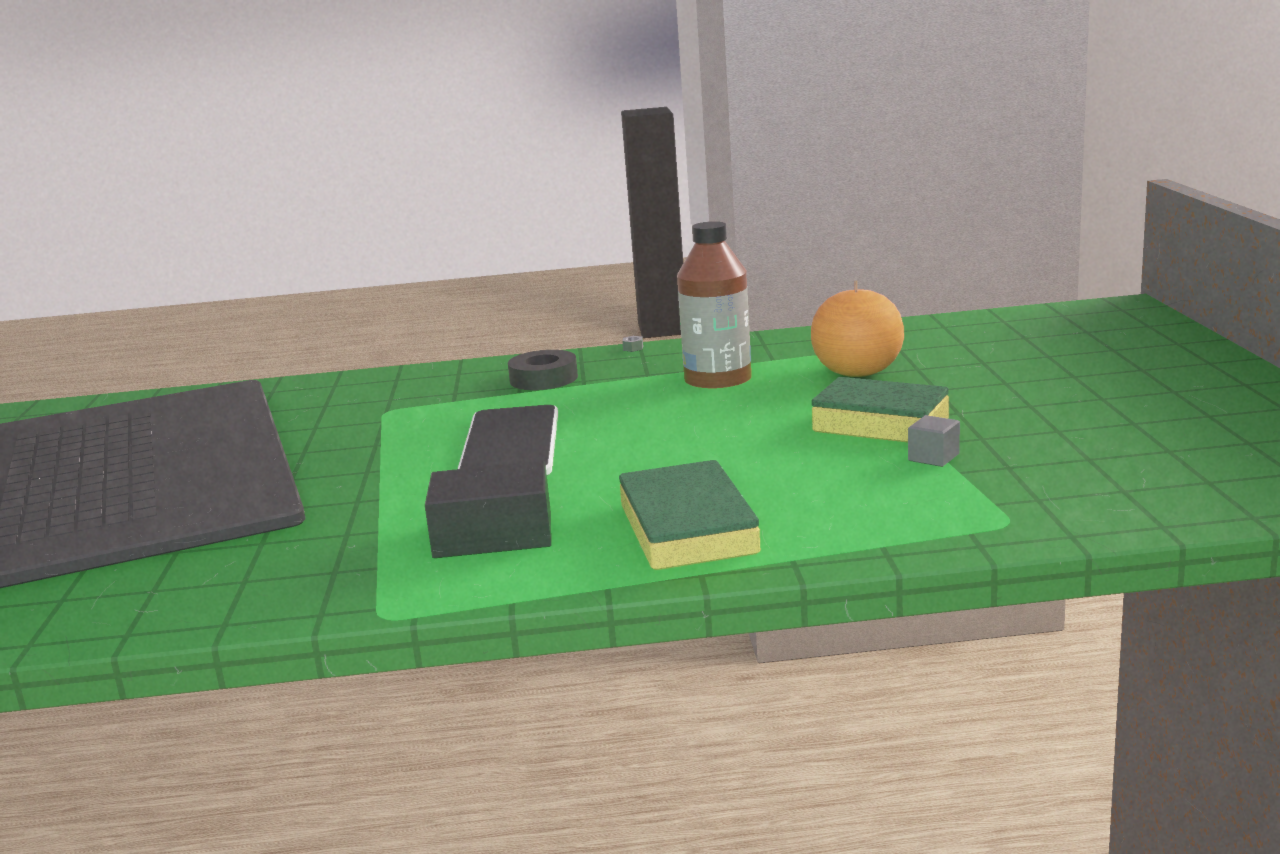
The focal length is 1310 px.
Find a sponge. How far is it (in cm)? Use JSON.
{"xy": [876, 407], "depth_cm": 100.5}
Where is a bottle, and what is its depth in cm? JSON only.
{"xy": [714, 311], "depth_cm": 113.5}
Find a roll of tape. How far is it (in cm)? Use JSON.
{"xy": [542, 369], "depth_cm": 119.0}
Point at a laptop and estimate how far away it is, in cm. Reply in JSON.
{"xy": [140, 481], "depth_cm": 101.7}
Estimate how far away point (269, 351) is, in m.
4.75
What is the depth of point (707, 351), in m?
1.15
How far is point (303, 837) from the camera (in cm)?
206.5
